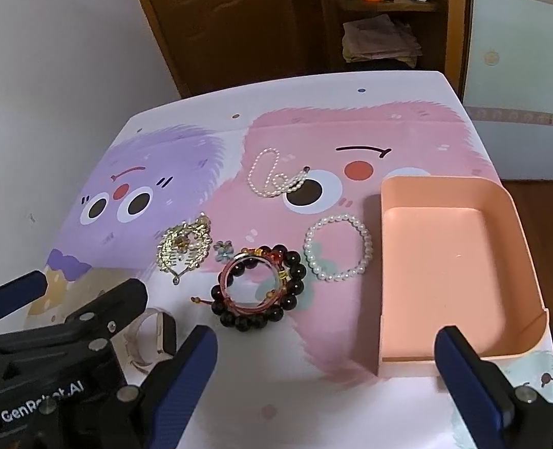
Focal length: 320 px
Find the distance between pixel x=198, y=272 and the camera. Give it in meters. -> 0.325 meters
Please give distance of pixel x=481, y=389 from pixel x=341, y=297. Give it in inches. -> 8.0 inches
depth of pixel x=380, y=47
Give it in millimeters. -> 983 millimeters
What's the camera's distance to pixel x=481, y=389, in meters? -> 0.064 meters
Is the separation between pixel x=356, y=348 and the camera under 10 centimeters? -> no
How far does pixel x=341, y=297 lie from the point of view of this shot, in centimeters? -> 26.6 centimeters
